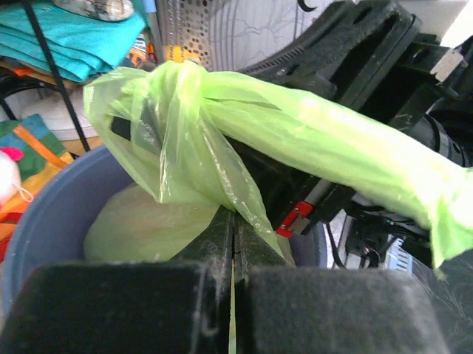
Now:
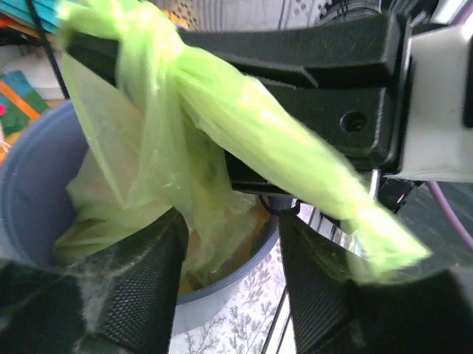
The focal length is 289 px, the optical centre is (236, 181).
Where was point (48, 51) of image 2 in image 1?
[64, 97]
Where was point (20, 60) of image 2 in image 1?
[38, 103]
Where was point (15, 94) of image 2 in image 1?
[33, 137]
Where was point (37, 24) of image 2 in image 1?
[54, 72]
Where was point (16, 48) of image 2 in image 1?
[34, 92]
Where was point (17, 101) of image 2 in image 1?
[34, 144]
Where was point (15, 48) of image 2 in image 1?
[33, 92]
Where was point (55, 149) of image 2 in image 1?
[70, 208]
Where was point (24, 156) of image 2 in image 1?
[38, 221]
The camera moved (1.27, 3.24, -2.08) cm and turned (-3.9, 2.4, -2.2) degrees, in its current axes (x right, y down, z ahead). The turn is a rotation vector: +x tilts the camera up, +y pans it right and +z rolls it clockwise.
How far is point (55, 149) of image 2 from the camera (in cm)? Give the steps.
In image 1: (70, 208)
Lens distortion: small
Corrected for the turn = (70, 208) rotated by (3.9, -2.4, 2.2) degrees = (54, 182)
Disparity in y = 182 - 149 = 33 px
Pixels from centre = 182 - 181 = 1 px
Depth = (focal length * move down - pixels from centre * move ahead) / disparity = (289 * 3.24 - 1 * (-2.08)) / 33 = (936.36 - (-2.08)) / 33 = 938.44 / 33 = 28.4 cm
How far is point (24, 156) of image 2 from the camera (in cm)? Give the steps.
In image 1: (38, 221)
Lens distortion: small
Corrected for the turn = (38, 221) rotated by (3.9, -2.4, 2.2) degrees = (20, 194)
Disparity in y = 194 - 156 = 38 px
Pixels from centre = 194 - 181 = 13 px
Depth = (focal length * move down - pixels from centre * move ahead) / disparity = (289 * 3.24 - 13 * (-2.08)) / 38 = (936.36 - (-27.04)) / 38 = 963.4 / 38 = 25.4 cm
